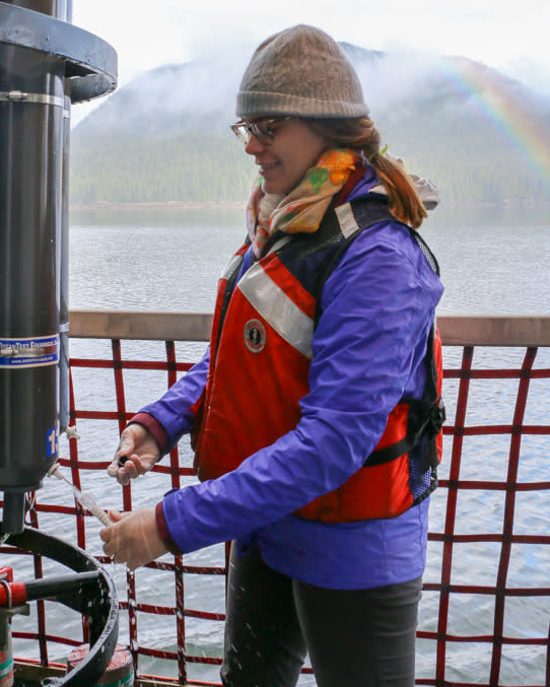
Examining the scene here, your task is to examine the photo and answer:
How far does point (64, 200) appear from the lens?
122 centimetres

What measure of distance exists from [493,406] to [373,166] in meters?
1.51

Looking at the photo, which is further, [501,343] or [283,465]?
[501,343]

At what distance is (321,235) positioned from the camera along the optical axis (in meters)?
1.28

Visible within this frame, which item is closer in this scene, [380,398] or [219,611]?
[380,398]

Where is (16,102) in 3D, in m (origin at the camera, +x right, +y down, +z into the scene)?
(-0.33, -0.30, 1.09)

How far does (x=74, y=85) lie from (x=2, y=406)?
488mm

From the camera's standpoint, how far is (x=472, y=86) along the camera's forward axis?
19.2m

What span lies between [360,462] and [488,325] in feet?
3.16

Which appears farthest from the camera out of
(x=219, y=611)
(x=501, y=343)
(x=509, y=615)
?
(x=509, y=615)

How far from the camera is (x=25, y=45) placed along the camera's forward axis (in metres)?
1.05

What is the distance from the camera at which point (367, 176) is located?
133cm

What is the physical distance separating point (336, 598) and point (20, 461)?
0.52 meters

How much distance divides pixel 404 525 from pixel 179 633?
4.00 feet

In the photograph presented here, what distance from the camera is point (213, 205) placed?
4.78 m

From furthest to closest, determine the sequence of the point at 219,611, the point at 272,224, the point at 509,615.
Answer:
the point at 509,615 → the point at 219,611 → the point at 272,224

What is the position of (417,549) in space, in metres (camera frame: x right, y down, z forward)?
(0.23, 0.33, 1.36)

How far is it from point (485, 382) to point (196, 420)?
1.08 metres

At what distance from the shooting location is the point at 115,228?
271 inches

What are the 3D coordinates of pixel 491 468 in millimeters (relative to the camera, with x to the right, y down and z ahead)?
(771, 445, 3087)

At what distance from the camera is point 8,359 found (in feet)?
3.67

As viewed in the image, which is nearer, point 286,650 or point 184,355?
point 286,650

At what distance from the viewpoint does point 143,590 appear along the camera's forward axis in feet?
9.95
